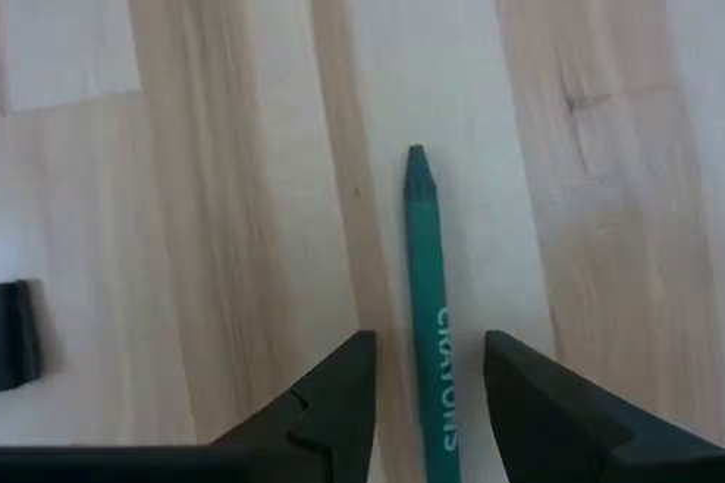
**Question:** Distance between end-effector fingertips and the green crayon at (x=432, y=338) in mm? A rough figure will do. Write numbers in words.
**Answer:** Three millimetres

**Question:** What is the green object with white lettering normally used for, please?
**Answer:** Drawing and colouring

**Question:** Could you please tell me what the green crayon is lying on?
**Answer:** A light wooden surface

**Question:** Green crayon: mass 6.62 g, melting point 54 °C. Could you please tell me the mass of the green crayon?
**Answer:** The green crayon has a mass of 6.62 g.

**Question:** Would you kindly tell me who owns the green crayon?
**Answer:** I'm sorry, but I can't tell who owns the crayon from the photo.

